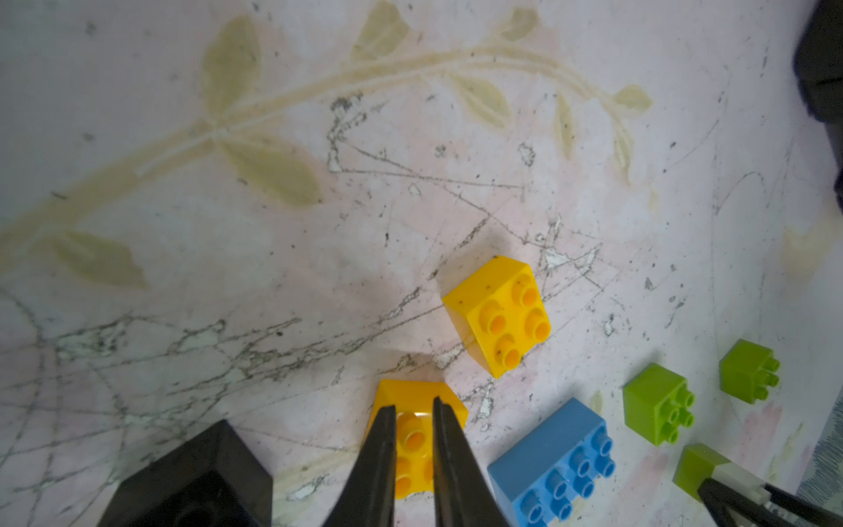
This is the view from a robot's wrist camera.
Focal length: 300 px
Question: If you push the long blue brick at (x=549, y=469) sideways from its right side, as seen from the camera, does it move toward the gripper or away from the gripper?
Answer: toward the gripper

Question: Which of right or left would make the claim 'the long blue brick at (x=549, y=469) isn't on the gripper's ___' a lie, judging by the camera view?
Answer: right

